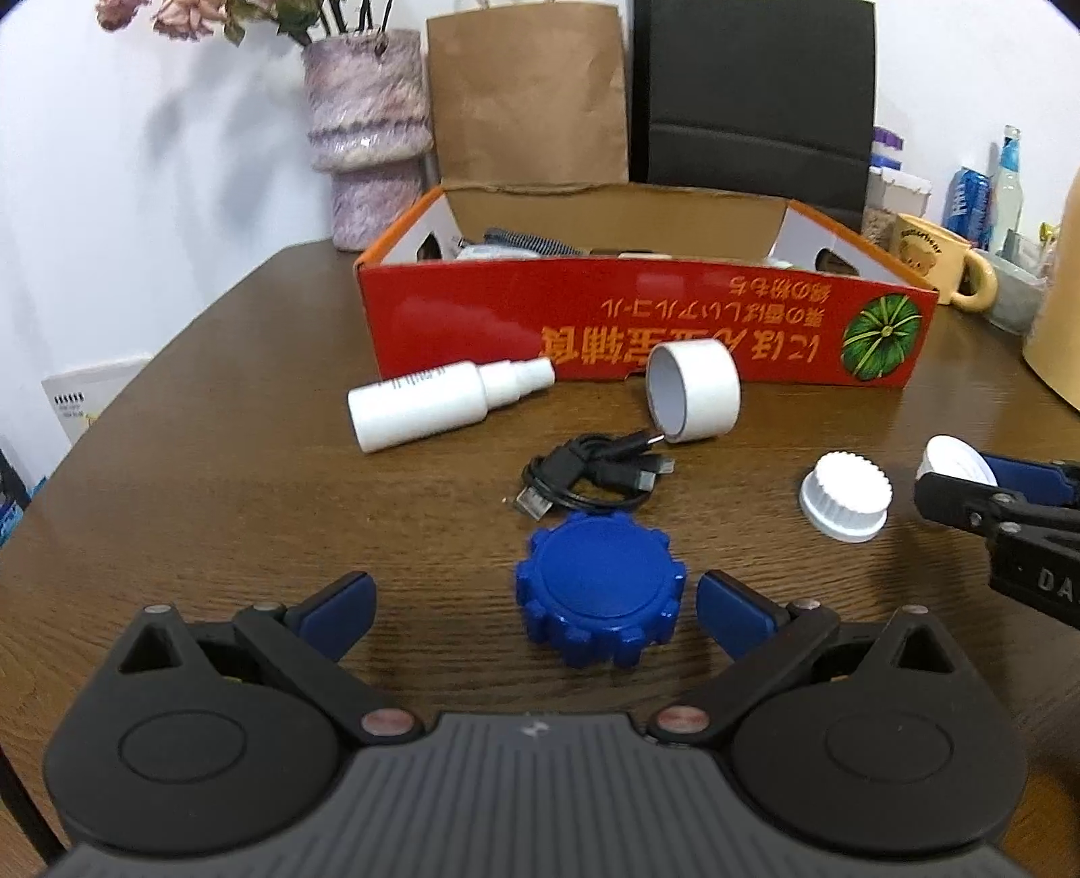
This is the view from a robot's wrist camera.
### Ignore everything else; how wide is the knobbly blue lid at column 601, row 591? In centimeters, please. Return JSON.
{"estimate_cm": 5.1}

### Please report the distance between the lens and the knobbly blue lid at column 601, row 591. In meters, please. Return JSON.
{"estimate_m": 0.141}

